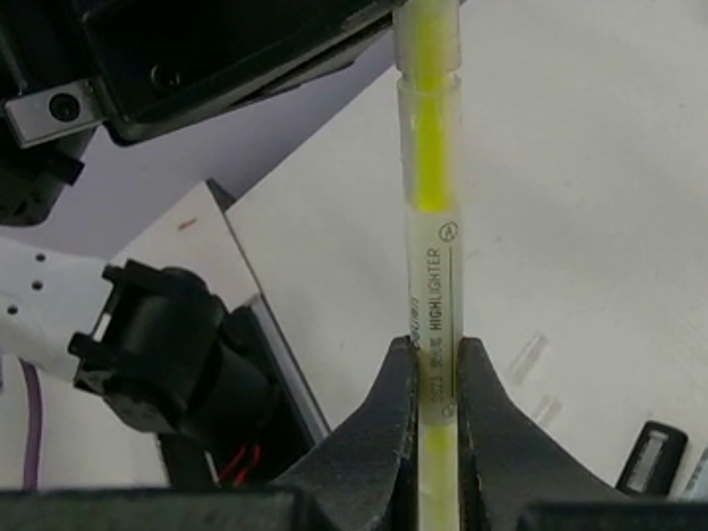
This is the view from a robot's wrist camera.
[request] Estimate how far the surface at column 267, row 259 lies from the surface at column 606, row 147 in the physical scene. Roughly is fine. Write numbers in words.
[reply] thirty centimetres
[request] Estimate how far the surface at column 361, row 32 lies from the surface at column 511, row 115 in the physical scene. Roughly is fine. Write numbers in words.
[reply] forty-nine centimetres
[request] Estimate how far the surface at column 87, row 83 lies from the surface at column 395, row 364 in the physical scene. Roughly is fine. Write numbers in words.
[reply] nine centimetres
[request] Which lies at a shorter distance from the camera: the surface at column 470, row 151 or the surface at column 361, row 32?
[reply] the surface at column 361, row 32
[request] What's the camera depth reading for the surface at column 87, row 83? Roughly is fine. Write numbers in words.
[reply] sixteen centimetres
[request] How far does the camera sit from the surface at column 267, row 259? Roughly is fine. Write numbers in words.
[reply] sixty-seven centimetres
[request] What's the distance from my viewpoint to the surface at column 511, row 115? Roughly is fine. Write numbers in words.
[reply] sixty centimetres
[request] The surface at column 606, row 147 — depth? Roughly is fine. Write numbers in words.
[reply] fifty-two centimetres
